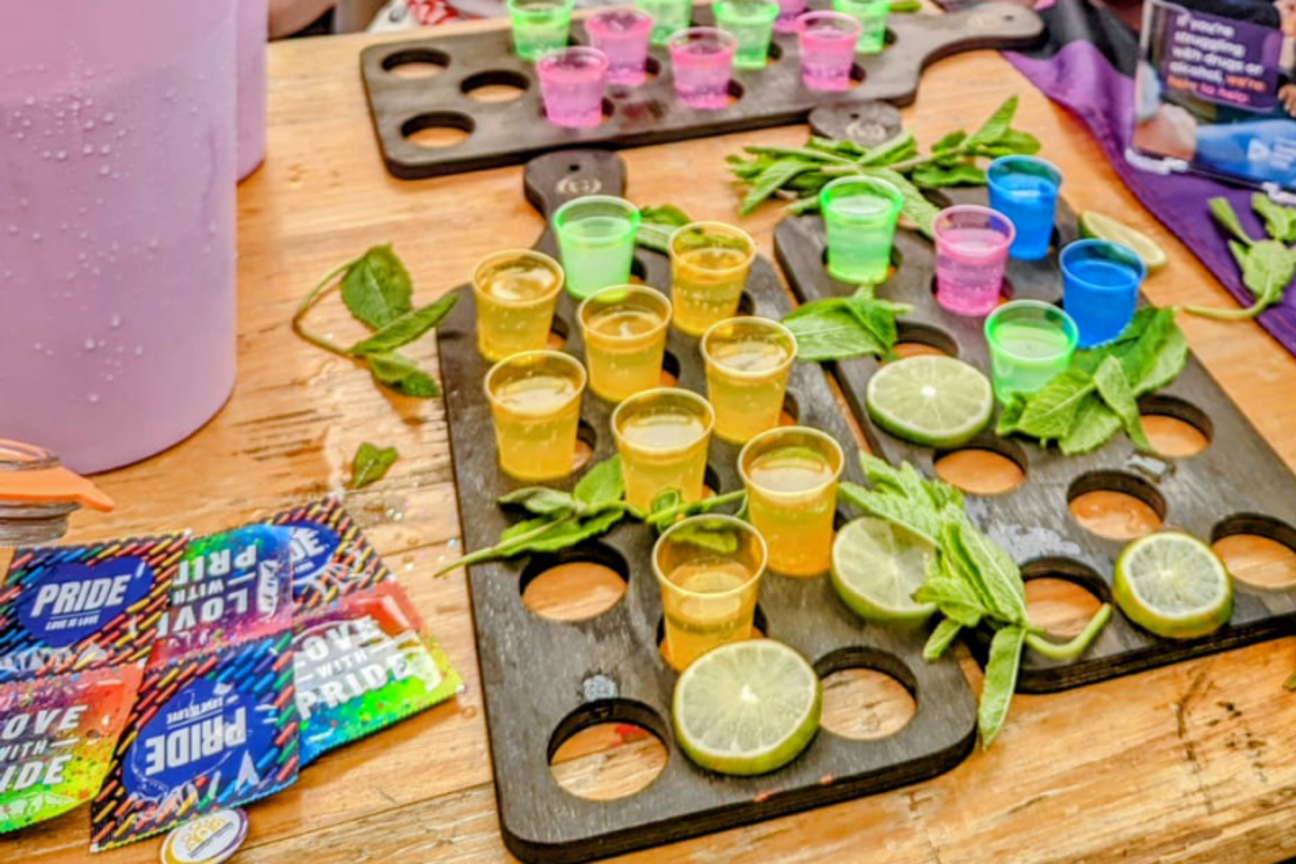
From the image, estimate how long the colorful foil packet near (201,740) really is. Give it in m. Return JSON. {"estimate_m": 0.084}
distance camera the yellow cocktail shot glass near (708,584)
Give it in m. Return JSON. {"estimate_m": 0.664}
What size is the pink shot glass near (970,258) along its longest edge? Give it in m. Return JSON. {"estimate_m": 0.045}
